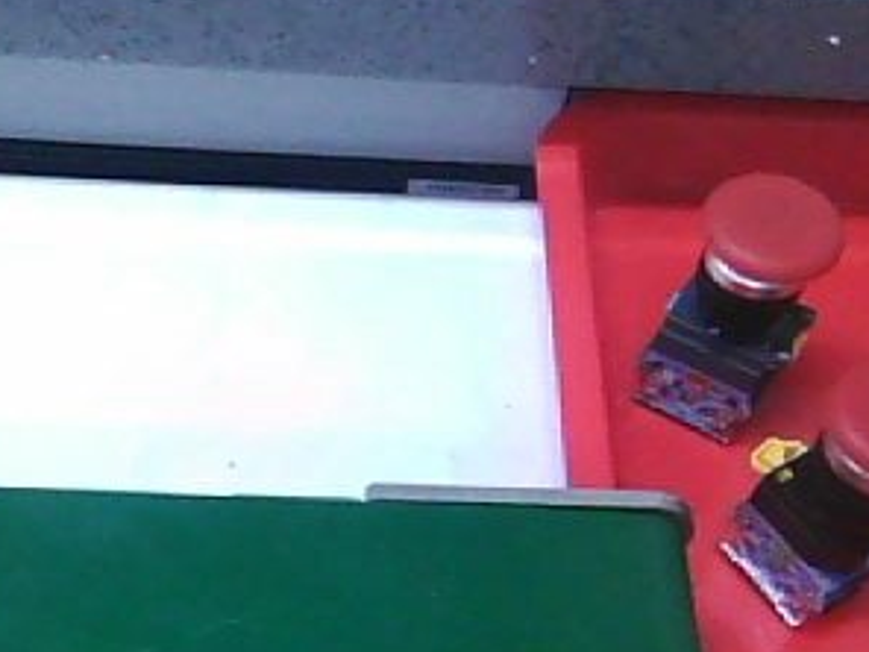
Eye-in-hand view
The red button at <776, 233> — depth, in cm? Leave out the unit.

38.4

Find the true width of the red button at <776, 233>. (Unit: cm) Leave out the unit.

3.6

